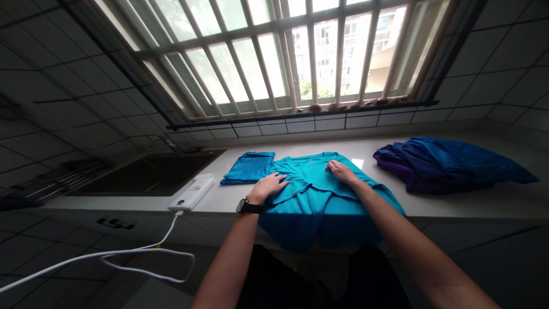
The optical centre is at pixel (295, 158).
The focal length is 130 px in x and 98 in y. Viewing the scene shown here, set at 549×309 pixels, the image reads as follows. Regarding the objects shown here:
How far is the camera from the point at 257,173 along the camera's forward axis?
514 millimetres

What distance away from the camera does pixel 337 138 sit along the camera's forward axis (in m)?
0.808

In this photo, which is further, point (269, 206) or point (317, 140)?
point (317, 140)

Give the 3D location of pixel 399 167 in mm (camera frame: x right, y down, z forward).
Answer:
(319, 36, 412)

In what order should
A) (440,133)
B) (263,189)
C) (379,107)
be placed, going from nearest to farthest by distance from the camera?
(263,189) → (379,107) → (440,133)

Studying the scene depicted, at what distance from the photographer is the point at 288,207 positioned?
0.370m

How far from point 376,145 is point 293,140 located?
0.496 m

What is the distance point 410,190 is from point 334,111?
0.504 m

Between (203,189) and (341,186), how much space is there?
18.10 inches

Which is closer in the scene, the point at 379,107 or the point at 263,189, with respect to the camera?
the point at 263,189

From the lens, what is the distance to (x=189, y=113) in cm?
71.5

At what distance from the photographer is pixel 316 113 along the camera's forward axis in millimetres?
648

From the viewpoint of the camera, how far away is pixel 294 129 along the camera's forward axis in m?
0.730

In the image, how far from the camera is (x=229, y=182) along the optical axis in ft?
1.590

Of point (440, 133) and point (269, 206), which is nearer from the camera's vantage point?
point (269, 206)

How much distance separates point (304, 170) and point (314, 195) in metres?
0.146

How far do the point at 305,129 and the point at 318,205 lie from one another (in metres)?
0.520

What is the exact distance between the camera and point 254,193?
0.343 meters

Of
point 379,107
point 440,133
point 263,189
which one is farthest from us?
point 440,133

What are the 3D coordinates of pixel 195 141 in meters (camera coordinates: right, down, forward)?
(-0.636, -0.147, 0.861)

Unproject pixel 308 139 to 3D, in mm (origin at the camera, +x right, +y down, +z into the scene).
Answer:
(78, -151, 812)

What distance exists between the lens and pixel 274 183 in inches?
15.29

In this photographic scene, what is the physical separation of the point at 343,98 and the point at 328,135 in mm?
243
